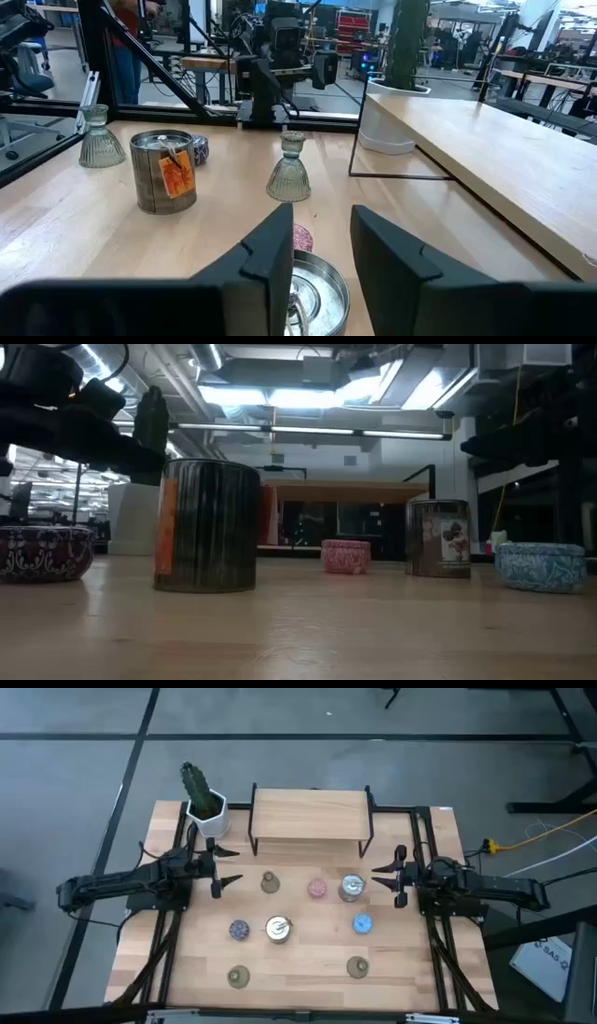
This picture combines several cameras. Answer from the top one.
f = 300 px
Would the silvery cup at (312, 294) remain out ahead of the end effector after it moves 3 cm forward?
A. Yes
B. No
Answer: A
